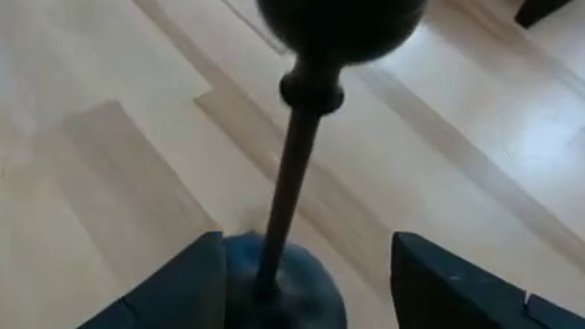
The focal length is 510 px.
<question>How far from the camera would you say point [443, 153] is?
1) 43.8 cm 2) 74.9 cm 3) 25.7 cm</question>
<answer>3) 25.7 cm</answer>
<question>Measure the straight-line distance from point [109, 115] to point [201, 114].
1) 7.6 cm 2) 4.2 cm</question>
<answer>2) 4.2 cm</answer>
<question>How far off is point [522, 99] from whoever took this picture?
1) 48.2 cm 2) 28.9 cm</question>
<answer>2) 28.9 cm</answer>
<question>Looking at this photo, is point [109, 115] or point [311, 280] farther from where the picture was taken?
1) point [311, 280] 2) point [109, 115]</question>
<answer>2) point [109, 115]</answer>
